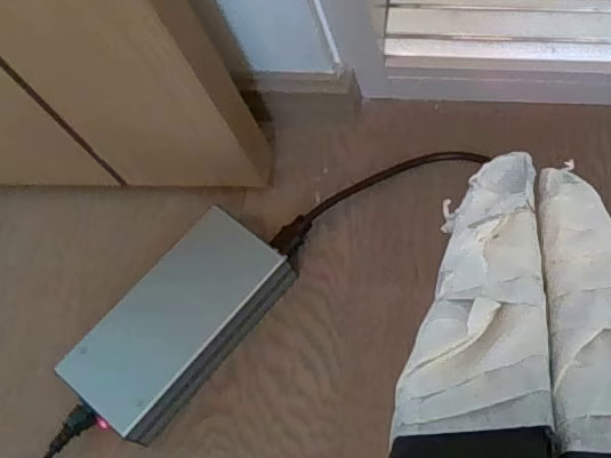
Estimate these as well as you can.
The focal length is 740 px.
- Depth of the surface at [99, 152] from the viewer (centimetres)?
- approx. 77 centimetres
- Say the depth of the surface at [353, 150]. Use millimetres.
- approx. 834 millimetres
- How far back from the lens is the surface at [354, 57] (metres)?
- approx. 0.78 metres
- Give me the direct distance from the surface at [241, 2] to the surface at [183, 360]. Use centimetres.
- approx. 33 centimetres
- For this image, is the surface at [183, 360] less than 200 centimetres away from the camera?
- yes
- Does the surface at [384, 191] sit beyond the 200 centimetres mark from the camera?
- no
